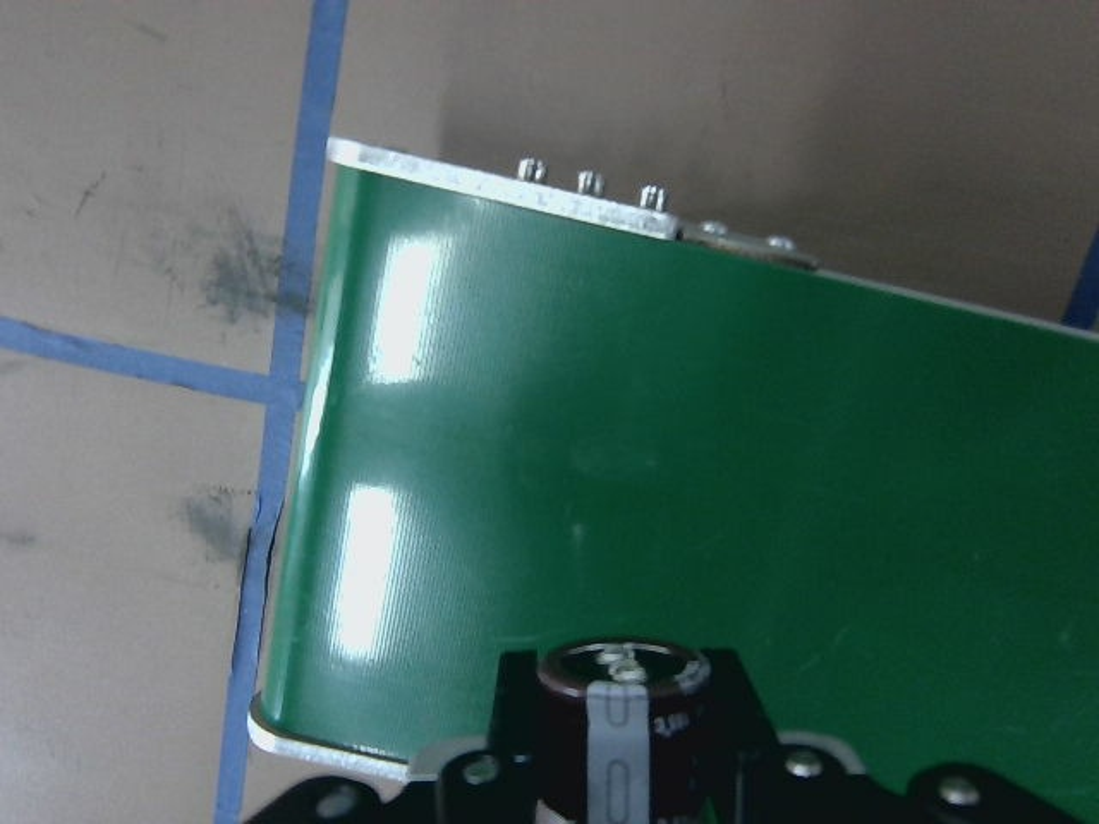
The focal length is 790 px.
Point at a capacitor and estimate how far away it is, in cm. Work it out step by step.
Pixel: (624, 699)
Edge pixels: (540, 729), (701, 733)
Size in pixels = √((701 − 540)² + (733 − 729)²) = 161 px
Real size ≈ 2.6 cm
Depth = focal length × real size / size in pixels = 790 × 2.6 / 161 = 12.8 cm
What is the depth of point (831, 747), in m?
0.119
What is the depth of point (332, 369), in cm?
19.2
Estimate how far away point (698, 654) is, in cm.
14.4
